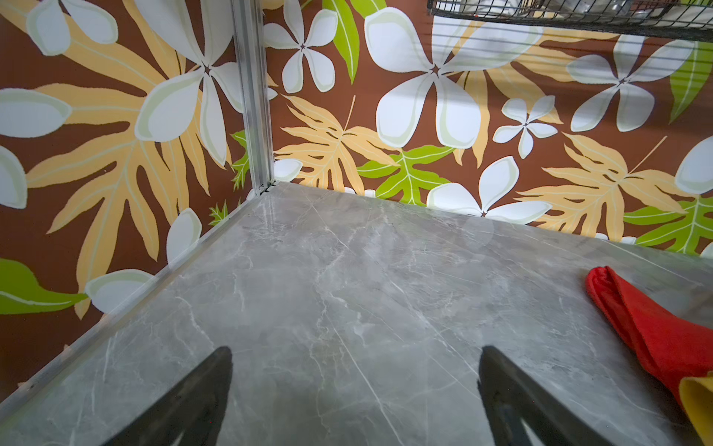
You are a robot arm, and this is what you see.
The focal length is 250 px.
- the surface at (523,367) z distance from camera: 241 mm
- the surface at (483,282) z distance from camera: 333 mm
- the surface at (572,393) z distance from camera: 225 mm
